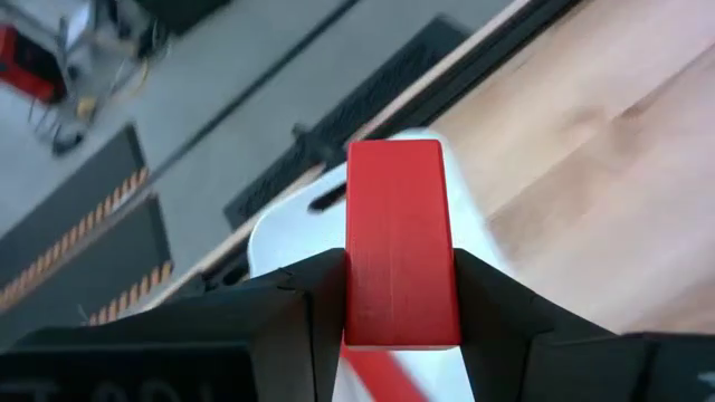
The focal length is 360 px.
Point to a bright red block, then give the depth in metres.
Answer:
(400, 251), 0.097 metres

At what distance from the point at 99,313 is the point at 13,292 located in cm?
81.0

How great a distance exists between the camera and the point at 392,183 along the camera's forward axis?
10.6 cm

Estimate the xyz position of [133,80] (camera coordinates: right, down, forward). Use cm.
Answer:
(-144.8, -78.8, 228.1)

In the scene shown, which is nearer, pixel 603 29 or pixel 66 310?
pixel 603 29

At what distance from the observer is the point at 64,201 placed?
2.126 m

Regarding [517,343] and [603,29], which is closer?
[517,343]

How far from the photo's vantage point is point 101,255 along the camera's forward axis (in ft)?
5.945

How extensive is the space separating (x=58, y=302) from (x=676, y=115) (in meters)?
2.423

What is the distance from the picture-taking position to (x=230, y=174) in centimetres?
162.7

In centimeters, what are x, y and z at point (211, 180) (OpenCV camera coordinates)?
(-68.9, -11.3, 166.5)

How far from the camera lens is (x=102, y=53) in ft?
8.409

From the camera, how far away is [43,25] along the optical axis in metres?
2.632

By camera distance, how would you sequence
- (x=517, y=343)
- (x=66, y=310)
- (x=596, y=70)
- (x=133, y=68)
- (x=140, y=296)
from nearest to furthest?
(x=517, y=343), (x=596, y=70), (x=140, y=296), (x=66, y=310), (x=133, y=68)

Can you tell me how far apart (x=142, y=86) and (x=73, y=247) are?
1019 mm

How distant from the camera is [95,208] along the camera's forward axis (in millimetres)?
1975

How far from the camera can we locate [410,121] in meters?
0.311

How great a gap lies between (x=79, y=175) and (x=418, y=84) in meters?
2.522
